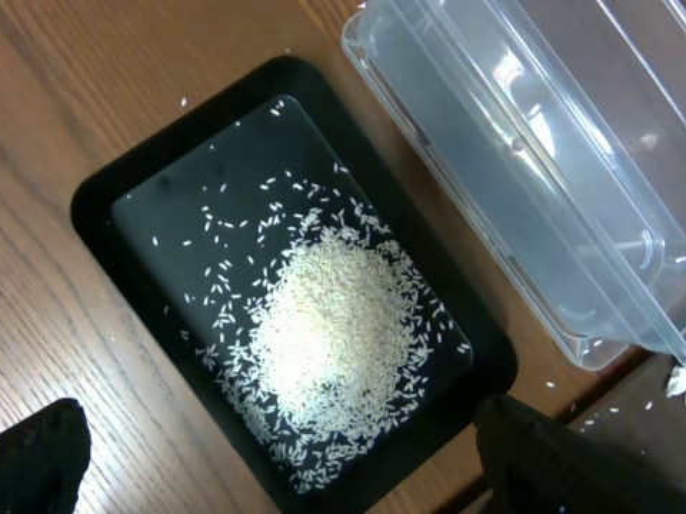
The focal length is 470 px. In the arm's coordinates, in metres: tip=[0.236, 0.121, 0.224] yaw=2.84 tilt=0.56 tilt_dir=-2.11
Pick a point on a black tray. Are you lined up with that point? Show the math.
Black tray: at (233, 144)
Going straight down, the gripper lands at: (229, 333)
Error right in the picture ≈ 0.000 m
Error up in the picture ≈ 0.134 m
Picture right, in the arm's axes = (cos(yaw), sin(yaw)) = (cos(2.84), sin(2.84)) = (-0.955, 0.297)
Picture up, in the arm's axes = (-sin(yaw), cos(yaw)) = (-0.297, -0.955)
Move = error right · picture right + error up · picture up = 0.000 · (-0.955, 0.297) + 0.134 · (-0.297, -0.955) = (-0.040, -0.128) m
Goal = tip + move = (0.236, 0.121) + (-0.040, -0.128) = (0.196, -0.007) m
Distance to move = √((-0.040)² + (-0.128)²) = 0.134 m
Lined up (within 0.02 m)? 0.134 ≥ 0.02, so no
